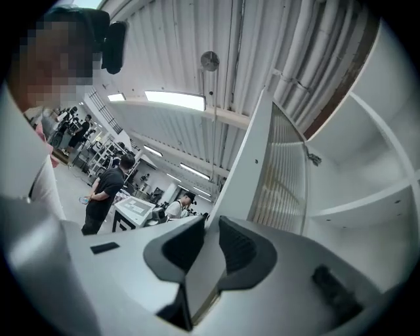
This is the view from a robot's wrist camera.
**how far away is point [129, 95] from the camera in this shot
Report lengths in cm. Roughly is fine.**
Looks like 215 cm.

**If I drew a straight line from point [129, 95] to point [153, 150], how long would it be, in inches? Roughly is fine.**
Close to 92 in.

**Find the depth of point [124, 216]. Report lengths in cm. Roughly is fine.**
Roughly 13 cm from the viewpoint.

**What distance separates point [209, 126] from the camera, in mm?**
Somewhere near 2035 mm.

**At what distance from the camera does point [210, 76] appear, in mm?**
The depth is 1140 mm.

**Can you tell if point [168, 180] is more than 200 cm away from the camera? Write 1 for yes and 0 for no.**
1

